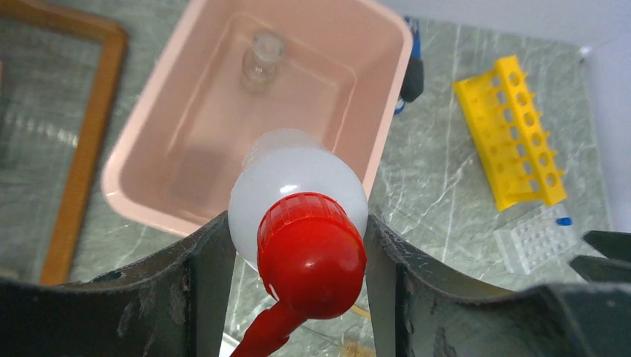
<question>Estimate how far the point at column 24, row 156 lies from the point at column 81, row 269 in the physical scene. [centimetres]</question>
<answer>13.6 cm</answer>
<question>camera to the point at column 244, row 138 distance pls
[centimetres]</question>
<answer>41.8 cm</answer>
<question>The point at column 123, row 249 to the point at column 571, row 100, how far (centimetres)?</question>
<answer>83.4 cm</answer>
